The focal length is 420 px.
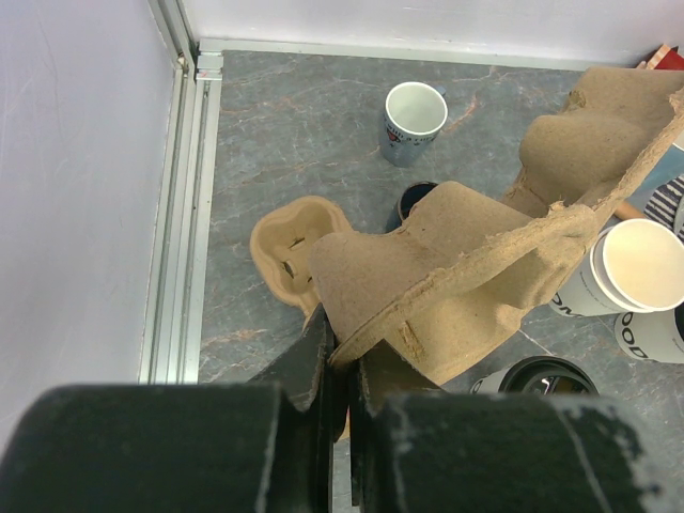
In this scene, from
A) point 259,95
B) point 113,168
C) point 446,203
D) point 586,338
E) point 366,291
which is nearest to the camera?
point 366,291

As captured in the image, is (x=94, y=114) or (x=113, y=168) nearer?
(x=94, y=114)

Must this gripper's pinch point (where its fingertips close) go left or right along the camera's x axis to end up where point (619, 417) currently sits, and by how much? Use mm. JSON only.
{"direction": "right", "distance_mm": 23}

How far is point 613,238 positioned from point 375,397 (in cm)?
40.2

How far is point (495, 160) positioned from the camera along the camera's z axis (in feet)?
1.80

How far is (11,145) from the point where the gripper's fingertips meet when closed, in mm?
264

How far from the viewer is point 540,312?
1.620 feet

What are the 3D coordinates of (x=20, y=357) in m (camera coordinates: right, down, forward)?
(-0.223, 0.068, 0.283)

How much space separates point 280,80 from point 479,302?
1.575 ft

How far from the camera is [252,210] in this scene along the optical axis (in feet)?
1.63

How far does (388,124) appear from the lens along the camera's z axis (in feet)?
1.50

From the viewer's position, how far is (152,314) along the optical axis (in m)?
0.47

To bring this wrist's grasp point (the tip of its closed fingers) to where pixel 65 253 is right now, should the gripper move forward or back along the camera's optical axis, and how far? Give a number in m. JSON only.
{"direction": "forward", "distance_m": 0.182}

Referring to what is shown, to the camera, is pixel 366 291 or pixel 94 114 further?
pixel 94 114

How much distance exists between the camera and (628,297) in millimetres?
373

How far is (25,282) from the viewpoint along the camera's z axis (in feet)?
0.93

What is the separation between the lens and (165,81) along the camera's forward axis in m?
0.55

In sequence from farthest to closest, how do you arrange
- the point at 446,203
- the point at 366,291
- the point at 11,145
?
the point at 11,145
the point at 446,203
the point at 366,291

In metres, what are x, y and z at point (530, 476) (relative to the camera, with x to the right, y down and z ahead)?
(0.013, 0.016, 0.030)

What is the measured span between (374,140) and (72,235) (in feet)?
1.16

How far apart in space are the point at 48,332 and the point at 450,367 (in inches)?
11.88

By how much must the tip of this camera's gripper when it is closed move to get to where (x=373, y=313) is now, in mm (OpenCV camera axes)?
(8, -6, -51)

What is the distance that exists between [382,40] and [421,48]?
0.06 m

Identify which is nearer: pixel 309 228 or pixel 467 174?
pixel 309 228

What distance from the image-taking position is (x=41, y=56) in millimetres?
296

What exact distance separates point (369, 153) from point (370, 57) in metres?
0.15

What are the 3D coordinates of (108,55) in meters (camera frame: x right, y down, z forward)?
(-0.228, -0.193, 0.393)
